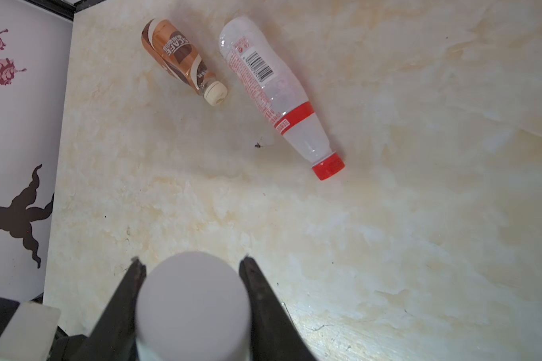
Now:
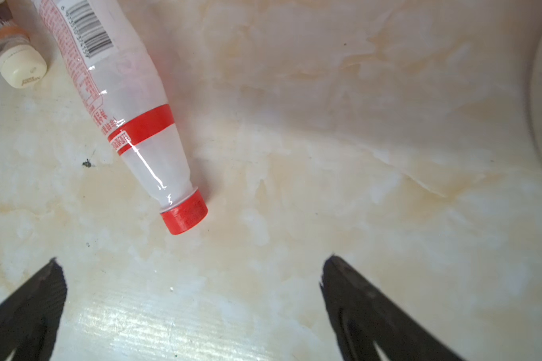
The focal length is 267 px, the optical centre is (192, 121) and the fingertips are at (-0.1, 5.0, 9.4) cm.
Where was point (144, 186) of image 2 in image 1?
[299, 151]
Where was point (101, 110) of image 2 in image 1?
[270, 109]
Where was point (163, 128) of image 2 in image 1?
[308, 116]
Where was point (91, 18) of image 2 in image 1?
[259, 60]
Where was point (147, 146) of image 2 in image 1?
[299, 127]
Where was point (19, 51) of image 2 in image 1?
[215, 85]
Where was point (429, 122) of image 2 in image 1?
[538, 84]
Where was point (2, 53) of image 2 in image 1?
[206, 88]
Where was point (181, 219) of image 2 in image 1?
[326, 168]
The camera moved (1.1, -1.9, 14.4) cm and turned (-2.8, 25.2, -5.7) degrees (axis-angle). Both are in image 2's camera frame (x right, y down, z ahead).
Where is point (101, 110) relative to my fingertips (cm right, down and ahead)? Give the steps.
In image 1: (270, 109)
Lens distortion: small
With the camera's turn undone = (270, 109) rotated by (2.8, -25.2, 5.7) degrees = (152, 98)
Shift in x = 152 - 101 = 51 px
Pixels from centre = 152 - 192 = -40 px
Depth = (focal length × move right - pixels from centre × move ahead) / shift = (267 × 1.1 - (-40) × 14.4) / 51 = (293.7 - (-576)) / 51 = 869.7 / 51 = 17.1 cm
Right of the camera = (x - centre x) × depth / focal length = (101 - 192) × 17.1 / 267 = -5.8 cm
Down from the camera = (y - centre y) × depth / focal length = (110 - 121) × 17.1 / 267 = -0.7 cm
Offset = (right, down, depth) - fingertips = (-5.8, -0.7, 17.1) - (-0.1, 5.0, 9.4) = (-5.7, -5.7, 7.7) cm
Would the fingertips close on that exact spot? no
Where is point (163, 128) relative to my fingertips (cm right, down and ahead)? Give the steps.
In image 1: (308, 116)
Lens distortion: small
With the camera's turn undone = (308, 116) rotated by (2.8, -25.2, 5.7) degrees = (185, 109)
Shift in x = 185 - 163 = 22 px
Pixels from centre = 185 - 192 = -7 px
Depth = (focal length × move right - pixels from centre × move ahead) / shift = (267 × 1.1 - (-7) × 14.4) / 22 = (293.7 - (-100.8)) / 22 = 394.5 / 22 = 17.9 cm
Right of the camera = (x - centre x) × depth / focal length = (163 - 192) × 17.9 / 267 = -1.9 cm
Down from the camera = (y - centre y) × depth / focal length = (128 - 121) × 17.9 / 267 = 0.5 cm
Offset = (right, down, depth) - fingertips = (-1.9, 0.5, 17.9) - (-0.1, 5.0, 9.4) = (-1.8, -4.5, 8.5) cm
Would the fingertips close on that exact spot? no
